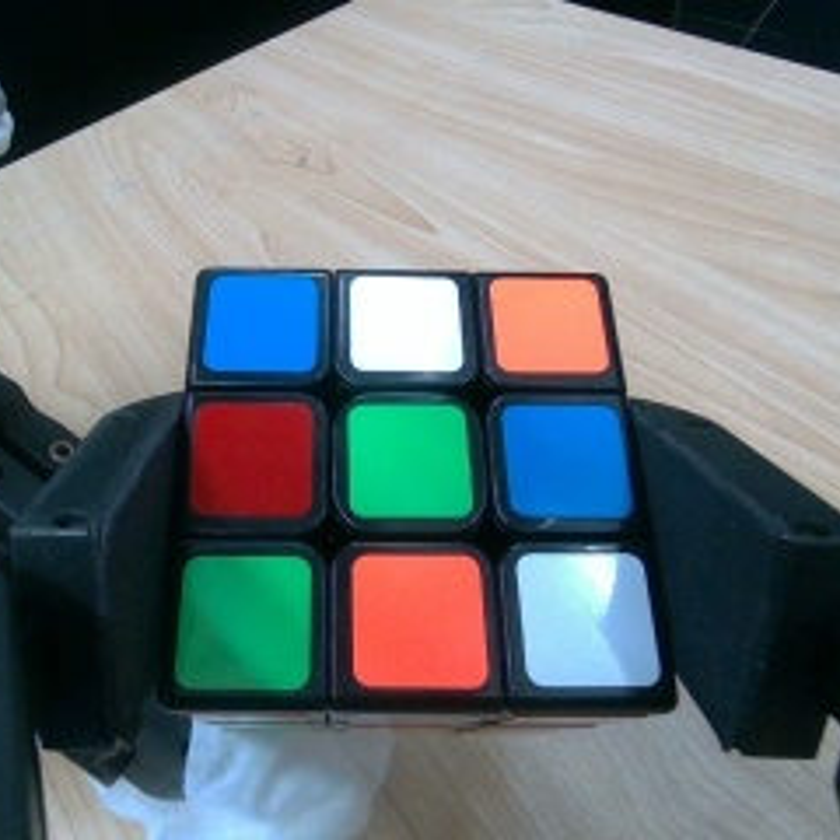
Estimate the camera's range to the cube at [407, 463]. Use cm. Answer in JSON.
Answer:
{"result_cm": 8.1}
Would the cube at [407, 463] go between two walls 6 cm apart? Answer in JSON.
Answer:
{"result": true}
